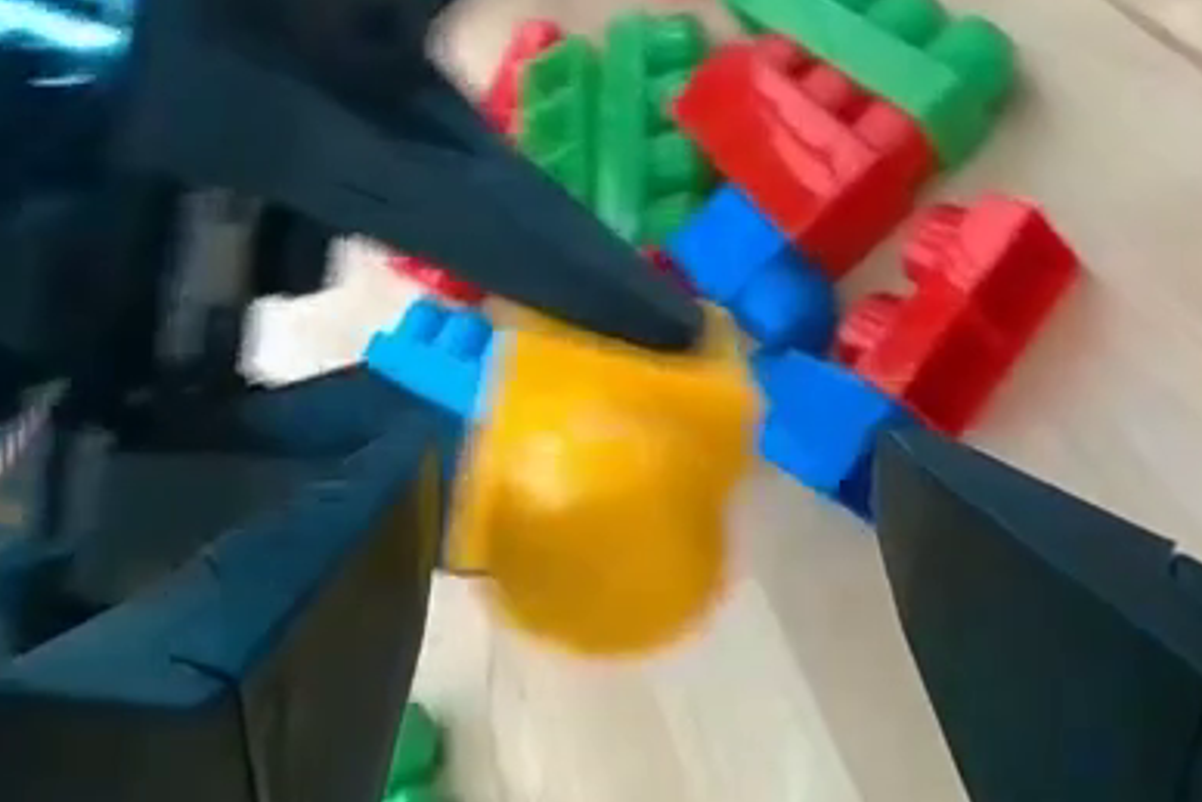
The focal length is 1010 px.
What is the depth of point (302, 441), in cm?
15.4
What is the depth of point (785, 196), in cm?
32.7
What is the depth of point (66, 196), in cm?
14.8
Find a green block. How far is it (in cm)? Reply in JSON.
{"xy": [927, 60], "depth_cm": 31.5}
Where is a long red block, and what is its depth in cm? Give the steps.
Pixel: (934, 342)
Opposite edges: (889, 394), (1033, 204)
Apparent size = sqrt((1033 - 889)^2 + (394 - 204)^2) = 238 px
Real size ≈ 6.4 cm
Distance = focal length * real size / apparent size = 1010 * 6.4 / 238 = 27.2 cm
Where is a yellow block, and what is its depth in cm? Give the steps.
Pixel: (605, 466)
Opposite edges: (563, 643), (633, 348)
Apparent size = sqrt((633 - 563)^2 + (643 - 348)^2) = 303 px
Real size ≈ 3.4 cm
Distance = focal length * real size / apparent size = 1010 * 3.4 / 303 = 11.3 cm
